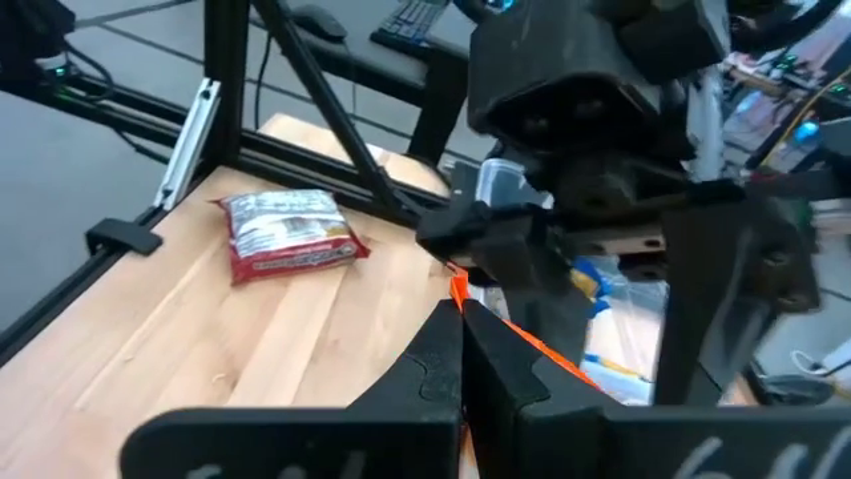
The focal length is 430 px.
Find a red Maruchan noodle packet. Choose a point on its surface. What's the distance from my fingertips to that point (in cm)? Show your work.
Where the fingertips would meet: at (463, 315), depth ≈ 10.9 cm
Red Maruchan noodle packet: at (294, 237), depth ≈ 43.9 cm
Forward = object depth − fingertip depth = 43.9 − 10.9 = 33.0 cm
Right of the fingertips ≈ -14.1 cm
Down from the fingertips ≈ -2.3 cm
Straight-line distance = √(forward² + right² + down²) = √(33.0² + (-14.1)² + (-2.3)²) = 36.0 cm
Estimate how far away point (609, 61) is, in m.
0.115
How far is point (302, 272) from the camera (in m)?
0.449
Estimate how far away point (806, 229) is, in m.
0.115
